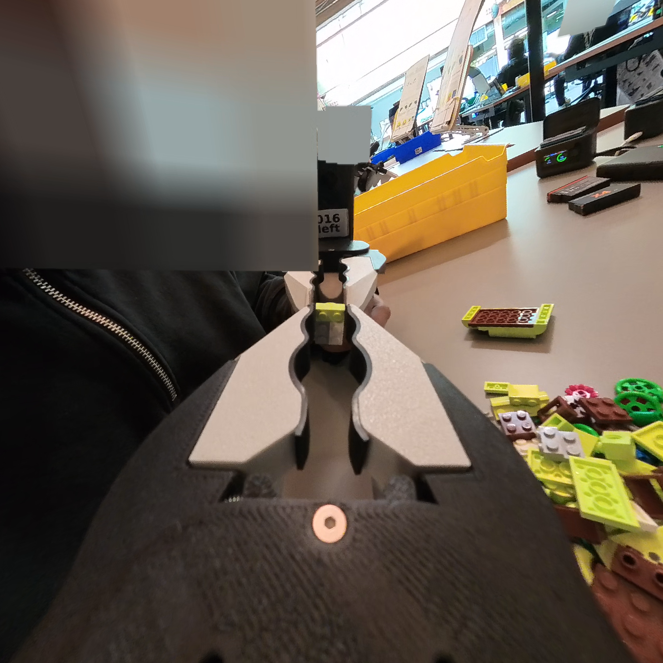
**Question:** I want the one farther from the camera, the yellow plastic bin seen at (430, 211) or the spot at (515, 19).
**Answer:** the spot at (515, 19)

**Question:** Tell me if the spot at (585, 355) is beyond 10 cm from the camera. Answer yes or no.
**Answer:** yes

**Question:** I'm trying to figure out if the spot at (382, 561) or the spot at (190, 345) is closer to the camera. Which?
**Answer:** the spot at (382, 561)

